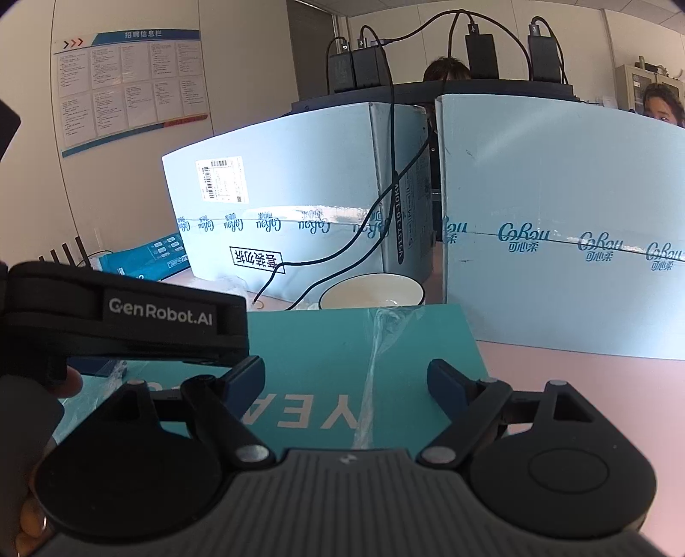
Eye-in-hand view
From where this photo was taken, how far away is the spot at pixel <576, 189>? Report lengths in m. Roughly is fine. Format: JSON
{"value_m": 0.2}

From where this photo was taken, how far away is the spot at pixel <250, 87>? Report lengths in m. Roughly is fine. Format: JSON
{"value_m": 2.2}

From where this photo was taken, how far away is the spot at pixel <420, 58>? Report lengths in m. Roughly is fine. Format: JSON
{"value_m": 3.0}

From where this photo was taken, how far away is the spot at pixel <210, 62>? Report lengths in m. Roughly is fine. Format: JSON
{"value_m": 1.8}

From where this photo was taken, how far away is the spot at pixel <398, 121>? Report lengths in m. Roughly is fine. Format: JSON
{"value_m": 0.3}

